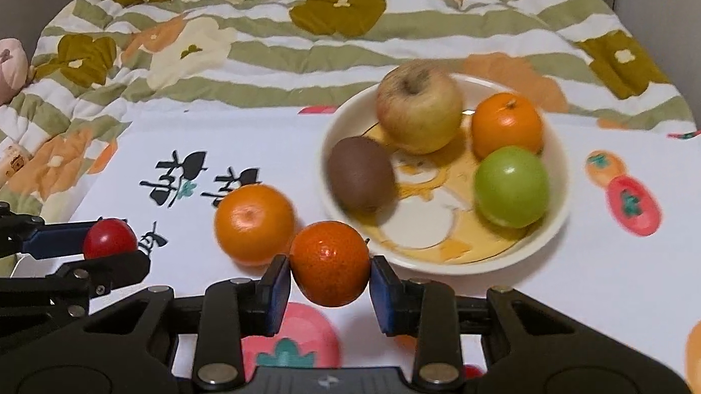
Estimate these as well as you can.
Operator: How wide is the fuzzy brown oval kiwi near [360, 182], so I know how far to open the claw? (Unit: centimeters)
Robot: 4.9 centimeters
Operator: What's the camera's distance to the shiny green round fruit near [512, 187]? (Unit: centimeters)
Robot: 22.0 centimeters
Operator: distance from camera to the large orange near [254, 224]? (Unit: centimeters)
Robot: 24.5 centimeters
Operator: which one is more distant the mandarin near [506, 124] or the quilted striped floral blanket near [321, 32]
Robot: The quilted striped floral blanket
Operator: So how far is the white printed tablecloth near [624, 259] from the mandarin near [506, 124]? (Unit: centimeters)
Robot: 14.4 centimeters
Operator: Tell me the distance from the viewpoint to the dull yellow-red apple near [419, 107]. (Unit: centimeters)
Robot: 26.4 centimeters
